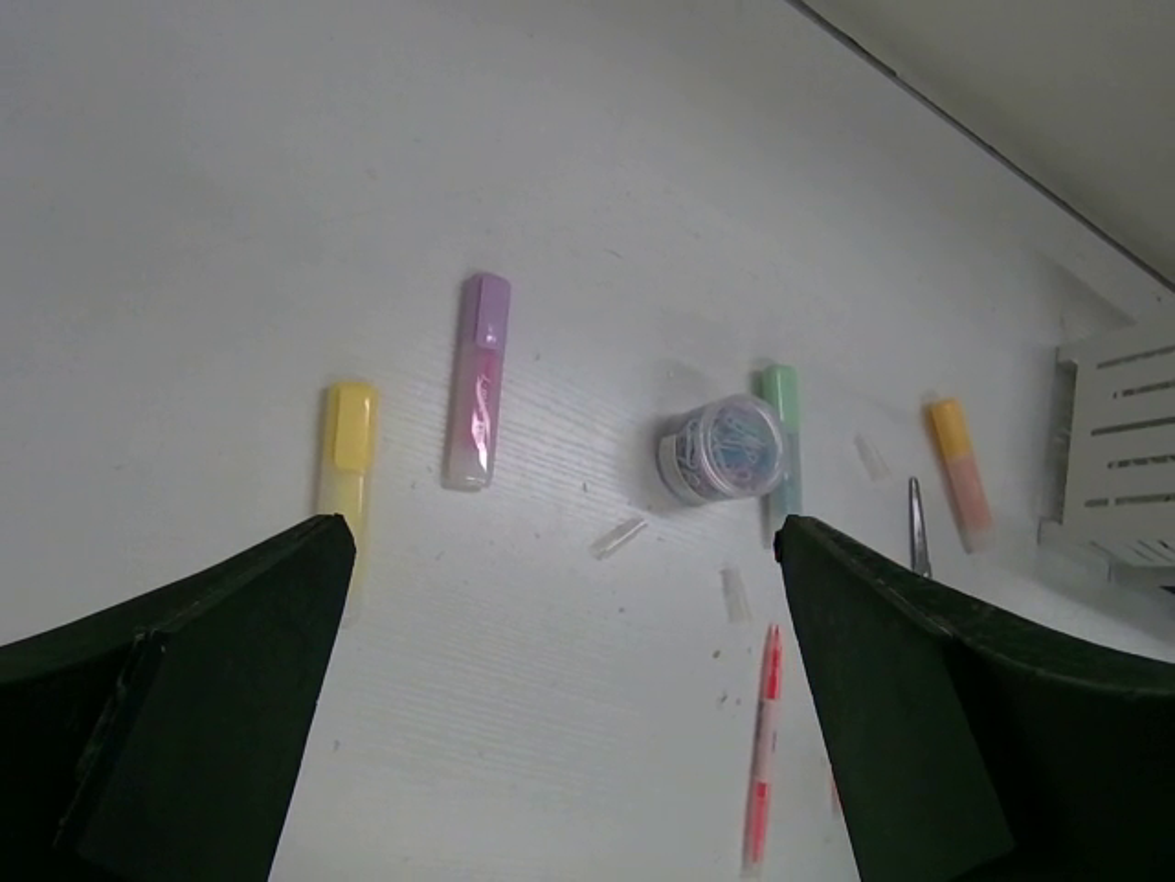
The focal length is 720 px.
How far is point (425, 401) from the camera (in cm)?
37.8
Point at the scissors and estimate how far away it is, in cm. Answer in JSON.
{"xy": [920, 555], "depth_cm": 52.1}
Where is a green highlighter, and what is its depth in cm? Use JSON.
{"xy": [777, 384], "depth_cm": 46.8}
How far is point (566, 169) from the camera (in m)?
0.438
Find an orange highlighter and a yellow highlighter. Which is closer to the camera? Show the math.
Orange highlighter: pixel (948, 418), depth ~ 53.6 cm
Yellow highlighter: pixel (353, 403), depth ~ 34.9 cm
Compare the depths: 34.9 < 53.6
Closer to the camera: yellow highlighter
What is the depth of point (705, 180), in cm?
48.6
